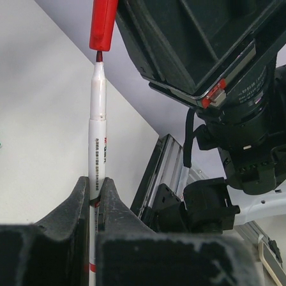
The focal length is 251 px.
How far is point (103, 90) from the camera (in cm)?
12.7
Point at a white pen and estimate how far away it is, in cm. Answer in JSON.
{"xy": [97, 127], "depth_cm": 12.9}
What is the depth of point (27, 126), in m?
0.392
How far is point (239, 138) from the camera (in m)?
0.230
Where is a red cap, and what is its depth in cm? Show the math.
Position in the image: (102, 24)
Edges: (91, 24), (113, 26)
Size in pixels = √((113 − 91)² + (26 − 24)²) = 22 px
Physical size ≈ 1.0 cm
Distance = focal length × physical size ÷ size in pixels = 251 × 1.0 ÷ 22 = 11.4 cm
